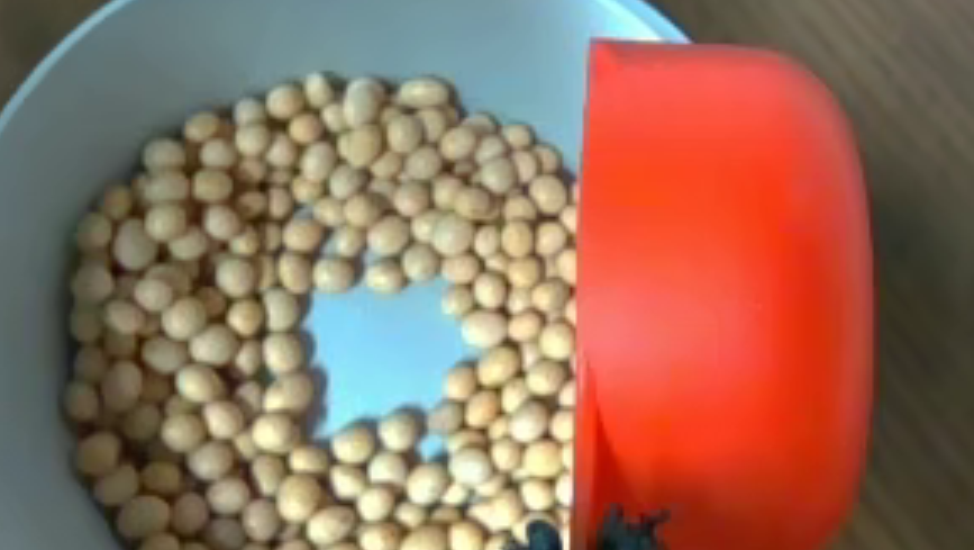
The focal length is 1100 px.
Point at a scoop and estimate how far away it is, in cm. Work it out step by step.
Pixel: (722, 214)
Edges: (580, 309), (870, 318)
Size in the image = √((870 - 580)² + (318 - 309)²) = 290 px
Real size ≈ 2.9 cm
Distance from the camera = focal length · real size / size in the image = 1100 · 2.9 / 290 = 11.0 cm
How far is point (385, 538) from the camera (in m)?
0.18
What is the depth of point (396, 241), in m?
0.19
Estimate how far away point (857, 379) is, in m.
0.11
